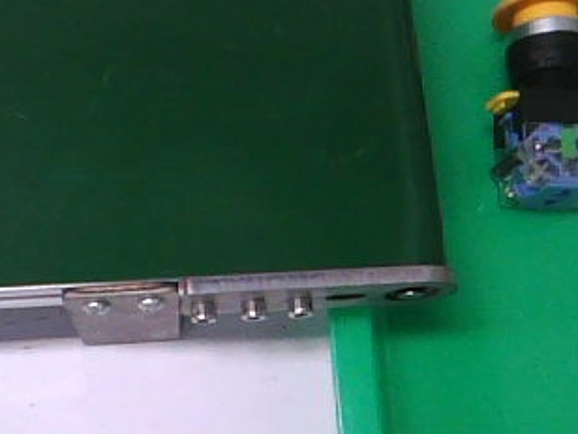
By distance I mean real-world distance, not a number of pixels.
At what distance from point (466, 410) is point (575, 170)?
3.59 inches

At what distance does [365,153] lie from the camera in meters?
0.28

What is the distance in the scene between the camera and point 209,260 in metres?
0.26

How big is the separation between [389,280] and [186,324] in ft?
0.29

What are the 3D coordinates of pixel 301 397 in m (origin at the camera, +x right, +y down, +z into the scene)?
(0.004, 0.063, 0.320)

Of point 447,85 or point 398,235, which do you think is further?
point 447,85

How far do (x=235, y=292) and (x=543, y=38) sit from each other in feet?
0.52

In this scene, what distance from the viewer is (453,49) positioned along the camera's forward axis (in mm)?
374

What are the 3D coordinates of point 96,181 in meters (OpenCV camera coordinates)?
(-0.056, -0.010, 0.266)

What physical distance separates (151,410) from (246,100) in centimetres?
11.2

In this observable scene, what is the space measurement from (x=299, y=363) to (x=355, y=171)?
82mm

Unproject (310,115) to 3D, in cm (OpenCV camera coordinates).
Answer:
(0.6, -3.0, 28.1)

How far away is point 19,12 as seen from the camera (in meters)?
0.28

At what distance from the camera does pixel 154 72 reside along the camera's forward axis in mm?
279

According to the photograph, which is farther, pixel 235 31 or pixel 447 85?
pixel 447 85

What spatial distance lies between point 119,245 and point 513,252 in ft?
0.52

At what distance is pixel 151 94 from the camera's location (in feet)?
0.91

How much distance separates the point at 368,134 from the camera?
28.2cm

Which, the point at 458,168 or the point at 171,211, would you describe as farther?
the point at 458,168

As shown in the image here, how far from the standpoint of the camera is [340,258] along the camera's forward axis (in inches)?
10.56

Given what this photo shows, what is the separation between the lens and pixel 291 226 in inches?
10.61
